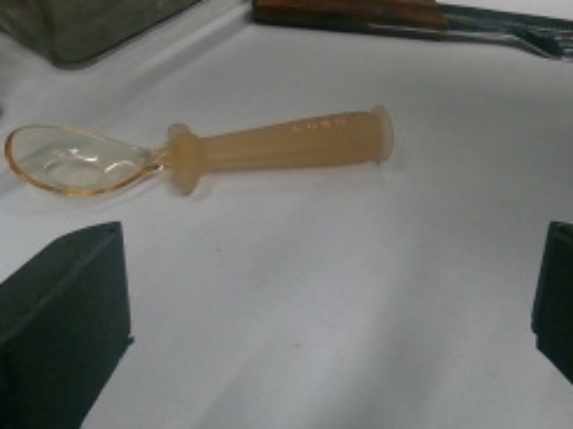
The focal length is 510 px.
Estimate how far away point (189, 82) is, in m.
0.215
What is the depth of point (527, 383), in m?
0.146
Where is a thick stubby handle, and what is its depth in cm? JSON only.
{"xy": [294, 1], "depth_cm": 24.9}
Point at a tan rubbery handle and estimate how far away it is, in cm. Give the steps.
Location: (336, 138)
Edge pixels: (166, 159), (389, 141)
Span in the image = sqrt((389 - 166)^2 + (159 - 141)^2) = 224 px
True span: about 8.2 cm
Depth = focal length * true span / span in the image = 510 * 8.2 / 224 = 18.7 cm
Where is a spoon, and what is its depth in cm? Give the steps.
Location: (75, 162)
Edge pixels: (10, 164), (390, 144)
Span in the image = sqrt((390 - 10)^2 + (164 - 144)^2) = 381 px
True span: about 13.6 cm
Depth = focal length * true span / span in the image = 510 * 13.6 / 381 = 18.2 cm
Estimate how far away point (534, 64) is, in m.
0.258
